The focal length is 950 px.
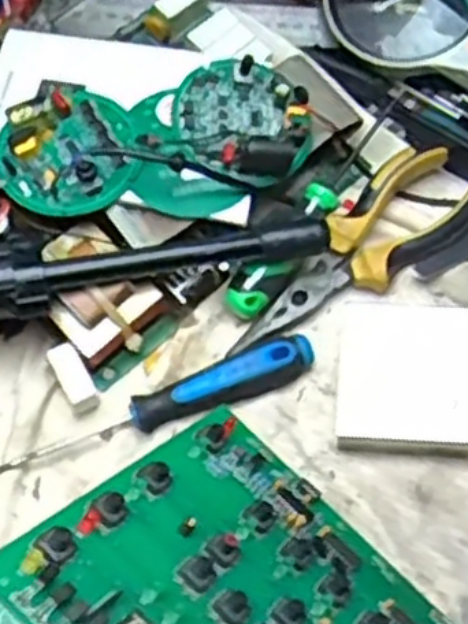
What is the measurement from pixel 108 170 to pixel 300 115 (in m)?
0.101

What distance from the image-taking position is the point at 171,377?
0.471 m

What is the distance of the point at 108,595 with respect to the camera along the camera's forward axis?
330 mm

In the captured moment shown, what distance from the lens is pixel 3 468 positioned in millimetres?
450

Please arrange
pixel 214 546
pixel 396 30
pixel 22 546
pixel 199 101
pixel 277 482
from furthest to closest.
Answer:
pixel 396 30 > pixel 199 101 > pixel 277 482 > pixel 214 546 > pixel 22 546

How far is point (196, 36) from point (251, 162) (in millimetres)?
110

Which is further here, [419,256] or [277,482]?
[419,256]

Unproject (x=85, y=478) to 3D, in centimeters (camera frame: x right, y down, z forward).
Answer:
(-7.1, 8.0, 45.8)

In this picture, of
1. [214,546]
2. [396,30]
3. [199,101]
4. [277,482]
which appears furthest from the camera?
[396,30]

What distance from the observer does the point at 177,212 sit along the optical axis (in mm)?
472

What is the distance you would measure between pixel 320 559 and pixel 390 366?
102mm

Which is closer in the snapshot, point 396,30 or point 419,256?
point 419,256

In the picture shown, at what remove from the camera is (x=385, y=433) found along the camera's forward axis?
43.8 cm

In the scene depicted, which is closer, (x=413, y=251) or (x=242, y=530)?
(x=242, y=530)

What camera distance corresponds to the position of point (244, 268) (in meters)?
0.477

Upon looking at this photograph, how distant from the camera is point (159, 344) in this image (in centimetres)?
49.1

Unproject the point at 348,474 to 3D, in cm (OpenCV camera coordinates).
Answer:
(5.4, 7.7, 44.6)

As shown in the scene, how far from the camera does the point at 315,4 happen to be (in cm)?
56.8

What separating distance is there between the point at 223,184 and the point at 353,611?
21.2 cm

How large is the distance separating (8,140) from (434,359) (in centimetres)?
22.9

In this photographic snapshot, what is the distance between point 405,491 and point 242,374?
96mm

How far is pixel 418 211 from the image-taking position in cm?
50.6

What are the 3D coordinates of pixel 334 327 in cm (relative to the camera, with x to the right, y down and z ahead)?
(5.0, 0.8, 47.2)
